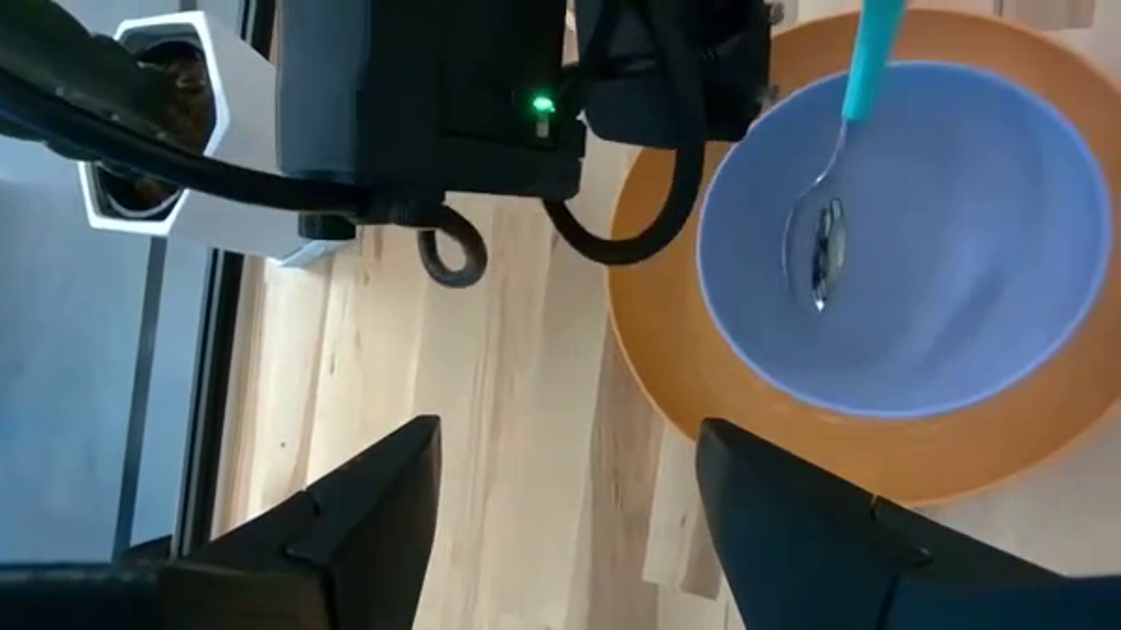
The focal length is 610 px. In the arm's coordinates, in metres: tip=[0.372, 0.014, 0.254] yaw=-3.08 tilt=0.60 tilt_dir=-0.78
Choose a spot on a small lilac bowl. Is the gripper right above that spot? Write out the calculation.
Small lilac bowl: at (934, 244)
Spot straight below the gripper: (736, 411)
Error right in the image ≈ 0.099 m
Error up in the image ≈ 0.084 m
Image right, in the arm's axes = (cos(yaw), sin(yaw)) = (cos(-3.08), sin(-3.08)) = (-0.998, -0.062)
Image up, in the arm's axes = (-sin(yaw), cos(yaw)) = (0.062, -0.998)
Move = error right × image right + error up × image up = 0.099 × (-0.998, -0.062) + 0.084 × (0.062, -0.998) = (-0.094, -0.090) m
Target = tip + move = (0.372, 0.014) + (-0.094, -0.090) = (0.278, -0.076) m
Distance to move = √((-0.094)² + (-0.090)²) = 0.130 m
Lined up (within 0.02 m)? 0.130 ≥ 0.02, so no
